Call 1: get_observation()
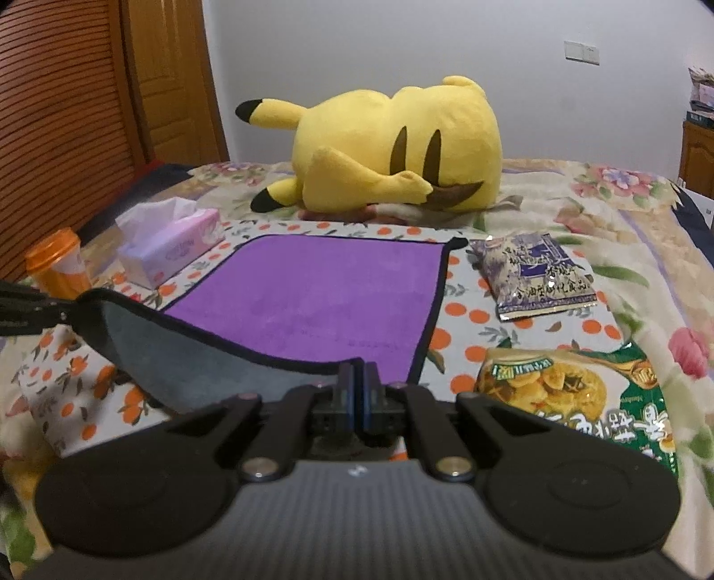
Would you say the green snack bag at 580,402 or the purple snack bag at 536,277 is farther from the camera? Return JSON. {"value": "purple snack bag"}
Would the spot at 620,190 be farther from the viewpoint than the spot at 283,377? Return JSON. {"value": true}
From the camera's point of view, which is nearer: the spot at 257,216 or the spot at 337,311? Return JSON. {"value": "spot at 337,311"}
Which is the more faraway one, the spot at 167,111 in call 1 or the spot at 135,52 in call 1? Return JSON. {"value": "spot at 167,111 in call 1"}
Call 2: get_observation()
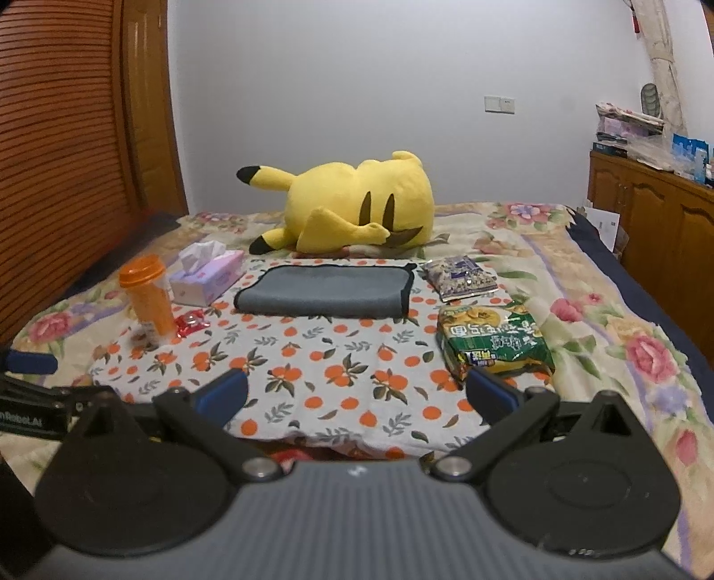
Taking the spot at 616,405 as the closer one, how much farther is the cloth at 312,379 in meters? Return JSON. {"value_m": 0.336}
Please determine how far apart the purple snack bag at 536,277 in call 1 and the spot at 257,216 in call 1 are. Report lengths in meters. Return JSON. {"value_m": 0.545}
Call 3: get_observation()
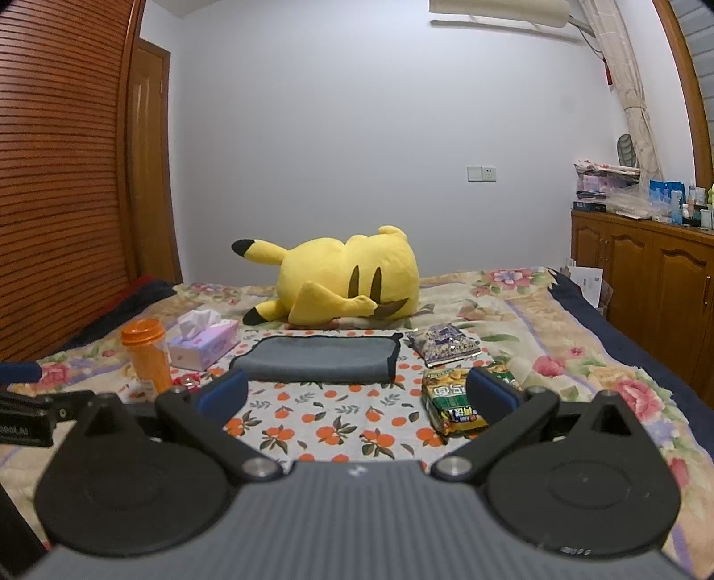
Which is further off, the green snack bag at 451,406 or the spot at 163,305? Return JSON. {"value": "spot at 163,305"}
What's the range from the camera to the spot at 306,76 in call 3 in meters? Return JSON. {"value_m": 1.673}
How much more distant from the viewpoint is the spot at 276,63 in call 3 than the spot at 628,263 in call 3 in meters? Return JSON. {"value_m": 0.524}
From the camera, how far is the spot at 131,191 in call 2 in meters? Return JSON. {"value_m": 0.924}
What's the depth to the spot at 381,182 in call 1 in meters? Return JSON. {"value_m": 0.477}
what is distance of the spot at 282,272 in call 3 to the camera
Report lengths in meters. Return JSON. {"value_m": 0.874}
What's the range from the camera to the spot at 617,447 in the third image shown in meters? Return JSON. {"value_m": 0.049}
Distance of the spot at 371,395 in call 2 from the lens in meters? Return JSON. {"value_m": 0.370}
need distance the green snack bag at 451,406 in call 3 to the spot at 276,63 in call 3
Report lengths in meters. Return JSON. {"value_m": 2.131}
